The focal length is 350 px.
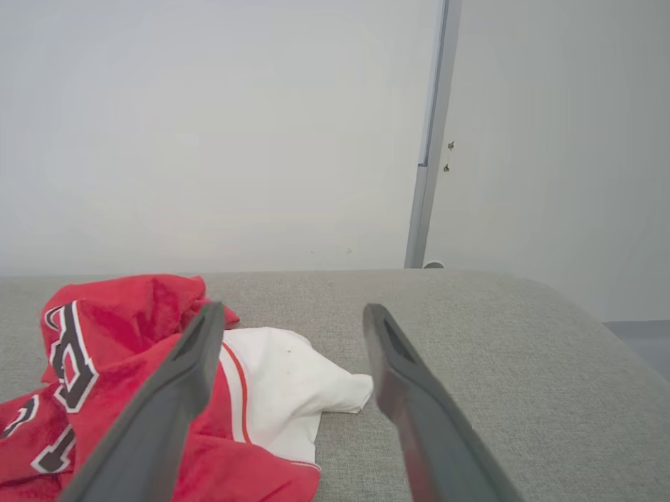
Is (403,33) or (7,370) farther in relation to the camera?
(403,33)

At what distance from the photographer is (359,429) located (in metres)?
0.228

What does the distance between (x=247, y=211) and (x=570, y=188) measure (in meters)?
0.548

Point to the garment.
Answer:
[119,401]

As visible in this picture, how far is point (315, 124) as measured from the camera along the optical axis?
537 mm

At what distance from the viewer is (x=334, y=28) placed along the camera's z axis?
19.44 inches

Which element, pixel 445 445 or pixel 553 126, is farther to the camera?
pixel 553 126

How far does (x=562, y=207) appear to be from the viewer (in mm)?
664

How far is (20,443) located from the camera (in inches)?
5.88

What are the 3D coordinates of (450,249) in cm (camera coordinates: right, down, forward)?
(20.5, -0.2, 66.6)

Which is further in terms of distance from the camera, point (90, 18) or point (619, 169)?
point (619, 169)

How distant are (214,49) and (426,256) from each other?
0.471 metres

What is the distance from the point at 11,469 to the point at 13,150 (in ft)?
1.737

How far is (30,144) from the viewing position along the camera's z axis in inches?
18.70

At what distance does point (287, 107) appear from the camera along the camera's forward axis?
1.711 feet

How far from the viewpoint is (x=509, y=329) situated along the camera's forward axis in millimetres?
342

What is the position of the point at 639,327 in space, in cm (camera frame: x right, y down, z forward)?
(64.6, 16.5, 80.0)

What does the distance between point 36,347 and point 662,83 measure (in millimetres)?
911
